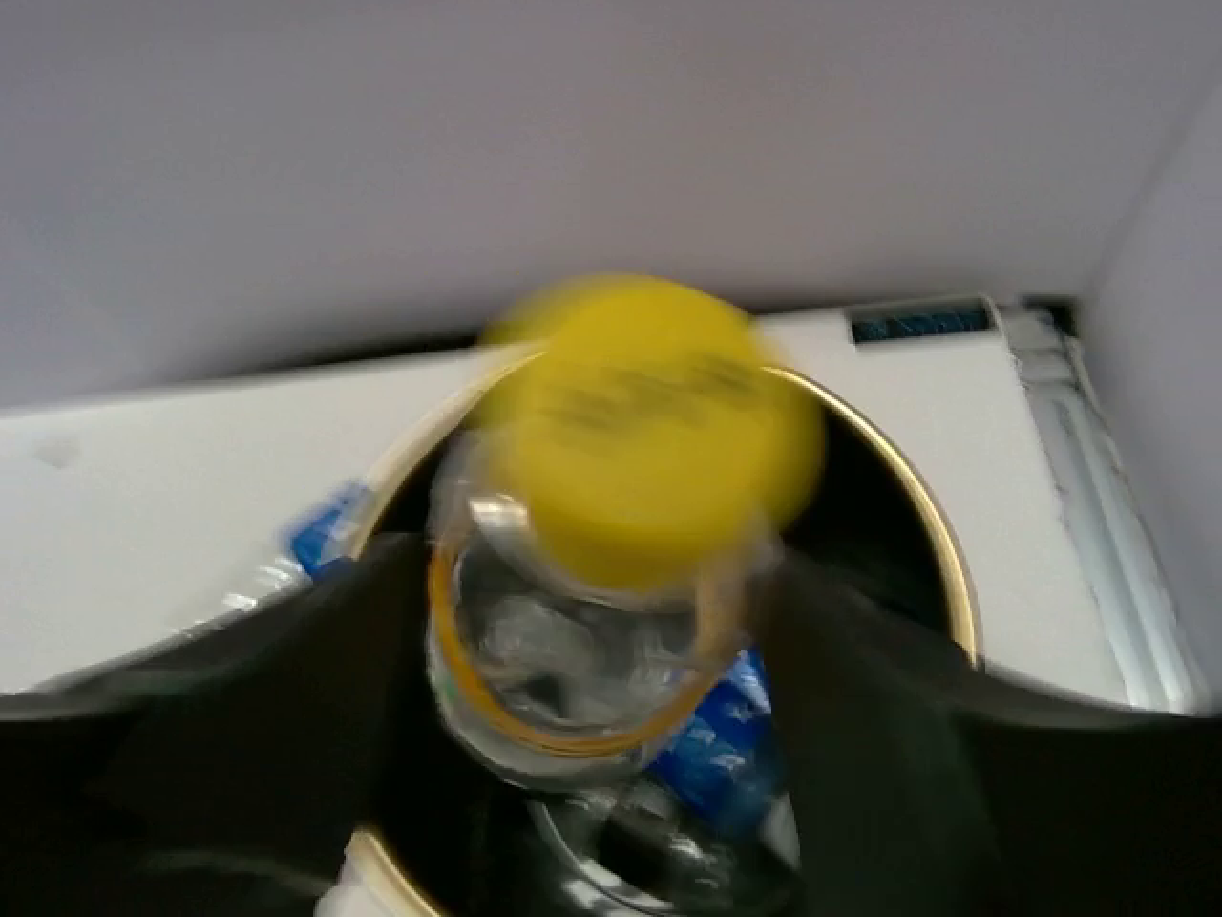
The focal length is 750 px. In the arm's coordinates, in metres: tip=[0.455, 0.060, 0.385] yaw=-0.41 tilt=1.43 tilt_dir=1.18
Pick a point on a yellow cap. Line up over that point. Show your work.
Yellow cap: at (652, 434)
Going straight down, the gripper lands at: (579, 553)
Error right in the image ≈ 0.019 m
Error up in the image ≈ 0.006 m
Image right, in the arm's axes = (cos(yaw), sin(yaw)) = (cos(-0.41), sin(-0.41)) = (0.917, -0.399)
Image up, in the arm's axes = (-sin(yaw), cos(yaw)) = (0.399, 0.917)
Move = error right × image right + error up × image up = 0.019 × (0.917, -0.399) + 0.006 × (0.399, 0.917) = (0.020, -0.002) m
New position = tip + move = (0.455, 0.060) + (0.020, -0.002) = (0.475, 0.058) m
Distance to move = √(0.020² + (-0.002)²) = 0.02010 m
Lined up before the move (within 0.02 m)? 0.02010 ≥ 0.02, so no
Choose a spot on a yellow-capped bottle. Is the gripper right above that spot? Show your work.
Yellow-capped bottle: at (621, 486)
Going straight down, the gripper lands at: (579, 553)
Error right in the image ≈ 0.014 m
Error up in the image ≈ -0.003 m
Image right, in the arm's axes = (cos(yaw), sin(yaw)) = (cos(-0.41), sin(-0.41)) = (0.917, -0.399)
Image up, in the arm's axes = (-sin(yaw), cos(yaw)) = (0.399, 0.917)
Move = error right × image right + error up × image up = 0.014 × (0.917, -0.399) + (-0.003) × (0.399, 0.917) = (0.012, -0.008) m
New position = tip + move = (0.455, 0.060) + (0.012, -0.008) = (0.467, 0.052) m
Distance to move = √(0.012² + (-0.008)²) = 0.014 m
Lined up (within 0.02 m)? 0.014 < 0.02, so yes
